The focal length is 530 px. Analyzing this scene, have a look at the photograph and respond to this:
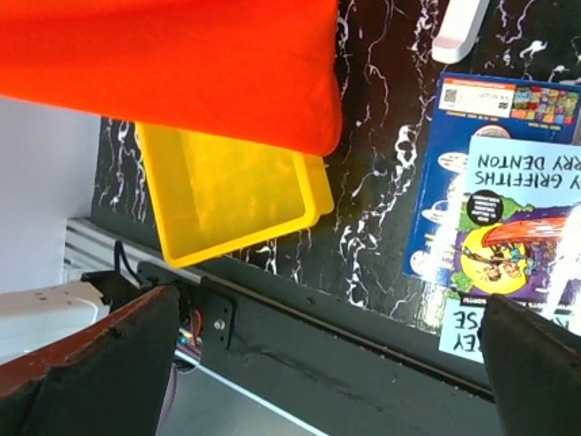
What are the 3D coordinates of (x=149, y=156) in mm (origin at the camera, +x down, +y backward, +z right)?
(-79, -700, -180)

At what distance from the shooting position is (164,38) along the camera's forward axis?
40.4 centimetres

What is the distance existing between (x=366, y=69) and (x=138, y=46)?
257mm

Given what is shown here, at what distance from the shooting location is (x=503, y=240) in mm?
437

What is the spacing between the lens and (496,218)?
0.44 metres

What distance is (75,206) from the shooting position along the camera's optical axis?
947mm

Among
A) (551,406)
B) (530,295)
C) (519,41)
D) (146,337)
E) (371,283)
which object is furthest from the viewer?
(371,283)

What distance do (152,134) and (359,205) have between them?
304 millimetres

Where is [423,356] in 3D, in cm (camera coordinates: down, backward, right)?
(14.5, -54.4, 13.9)

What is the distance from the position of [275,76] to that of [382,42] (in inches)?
5.88

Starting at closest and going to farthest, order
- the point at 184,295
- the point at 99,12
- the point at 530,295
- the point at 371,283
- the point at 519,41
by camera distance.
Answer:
1. the point at 99,12
2. the point at 530,295
3. the point at 519,41
4. the point at 371,283
5. the point at 184,295

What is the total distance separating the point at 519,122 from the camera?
0.44 metres

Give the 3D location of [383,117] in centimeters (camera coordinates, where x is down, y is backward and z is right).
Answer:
(-10.6, -55.4, 9.9)

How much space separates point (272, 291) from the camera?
66.6cm

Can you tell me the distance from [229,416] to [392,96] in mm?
466

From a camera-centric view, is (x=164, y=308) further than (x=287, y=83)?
No

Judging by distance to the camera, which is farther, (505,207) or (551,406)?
(505,207)

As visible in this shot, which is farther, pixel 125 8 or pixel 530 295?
pixel 530 295

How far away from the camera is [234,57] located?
0.44 m

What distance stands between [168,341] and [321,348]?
49.1 cm

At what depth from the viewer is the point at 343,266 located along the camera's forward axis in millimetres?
594

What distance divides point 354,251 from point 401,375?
14.3 centimetres

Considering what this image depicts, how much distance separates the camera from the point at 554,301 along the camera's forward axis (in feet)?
1.37
